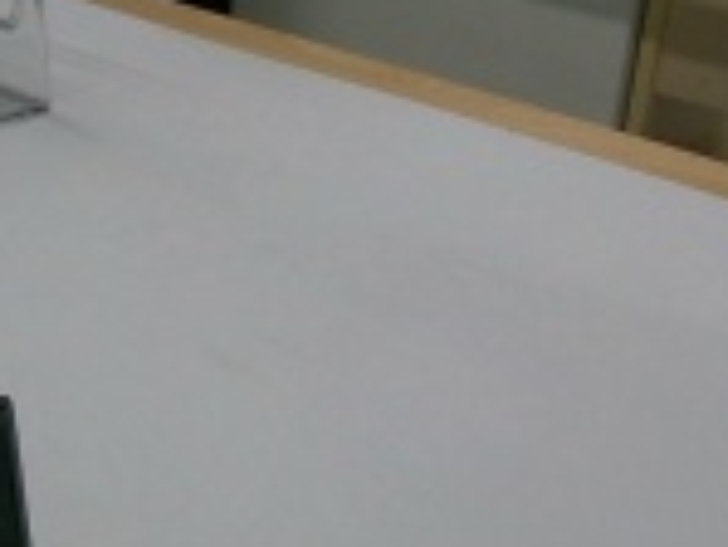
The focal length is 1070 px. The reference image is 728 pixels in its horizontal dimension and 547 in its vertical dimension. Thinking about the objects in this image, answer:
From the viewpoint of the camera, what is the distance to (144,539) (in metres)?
0.232

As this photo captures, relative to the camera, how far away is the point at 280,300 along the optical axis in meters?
0.327

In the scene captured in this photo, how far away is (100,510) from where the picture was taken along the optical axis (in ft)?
0.787

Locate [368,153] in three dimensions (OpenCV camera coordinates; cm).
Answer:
(0.3, -4.8, 43.8)

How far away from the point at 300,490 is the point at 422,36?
1.505 metres

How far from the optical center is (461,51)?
1.653 metres

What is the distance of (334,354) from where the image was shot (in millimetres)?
303

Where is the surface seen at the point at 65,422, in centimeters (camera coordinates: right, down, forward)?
(-7.4, 3.8, 26.8)

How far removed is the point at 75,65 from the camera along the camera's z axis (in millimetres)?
516

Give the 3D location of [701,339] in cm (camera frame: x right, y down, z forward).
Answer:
(10.4, 2.0, 32.0)

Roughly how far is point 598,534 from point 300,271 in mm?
143

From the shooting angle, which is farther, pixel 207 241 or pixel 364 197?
pixel 364 197

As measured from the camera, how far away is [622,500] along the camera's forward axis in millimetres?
250

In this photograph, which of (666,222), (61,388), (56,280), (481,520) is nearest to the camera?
(481,520)

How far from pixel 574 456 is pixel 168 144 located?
23.4cm

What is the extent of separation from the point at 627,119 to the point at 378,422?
1.335m

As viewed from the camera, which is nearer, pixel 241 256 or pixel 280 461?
pixel 280 461

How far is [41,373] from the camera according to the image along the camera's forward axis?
0.943 feet

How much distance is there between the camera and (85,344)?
0.300 metres

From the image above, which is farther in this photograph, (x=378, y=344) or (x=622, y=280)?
(x=622, y=280)

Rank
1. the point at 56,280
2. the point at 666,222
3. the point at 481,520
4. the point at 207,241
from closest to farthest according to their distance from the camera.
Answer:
the point at 481,520, the point at 56,280, the point at 207,241, the point at 666,222

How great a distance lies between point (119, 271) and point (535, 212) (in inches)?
5.99

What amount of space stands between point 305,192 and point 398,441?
0.505 feet
